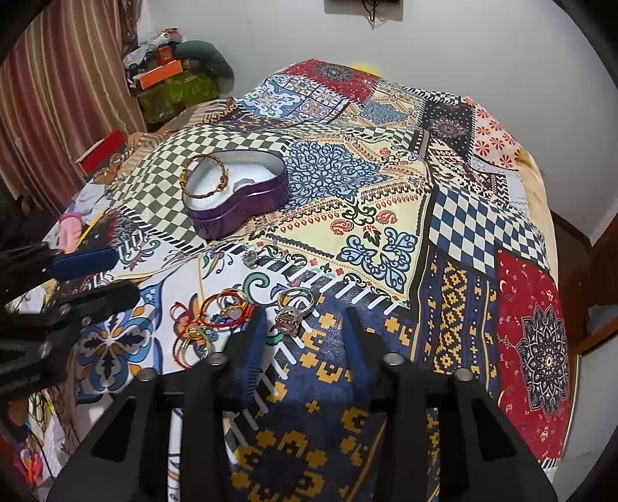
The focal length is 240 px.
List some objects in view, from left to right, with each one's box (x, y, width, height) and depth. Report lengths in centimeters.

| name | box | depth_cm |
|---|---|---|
| patchwork bedspread | [56, 60, 513, 442] | 18.1 |
| green container | [138, 70, 81, 54] | 111.8 |
| red string bracelet | [170, 290, 85, 79] | 13.4 |
| beaded bracelet | [179, 154, 50, 45] | 21.5 |
| purple heart-shaped box | [183, 149, 106, 92] | 19.0 |
| silver ring | [241, 249, 18, 19] | 15.5 |
| silver ring | [278, 287, 37, 31] | 14.0 |

